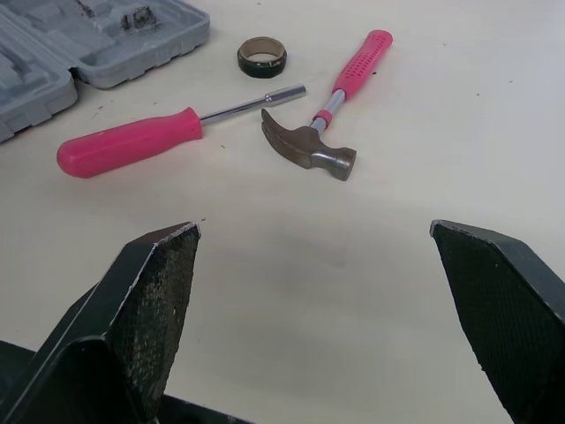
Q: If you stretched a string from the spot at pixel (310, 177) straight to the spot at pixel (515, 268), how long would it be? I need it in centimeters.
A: 15.2 cm
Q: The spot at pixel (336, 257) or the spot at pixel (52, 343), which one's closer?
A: the spot at pixel (52, 343)
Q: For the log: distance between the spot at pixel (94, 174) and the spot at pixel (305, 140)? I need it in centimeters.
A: 13.1 cm
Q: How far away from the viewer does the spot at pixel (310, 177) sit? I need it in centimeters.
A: 21.2 cm
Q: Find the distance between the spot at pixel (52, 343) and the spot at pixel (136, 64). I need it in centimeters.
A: 26.4 cm
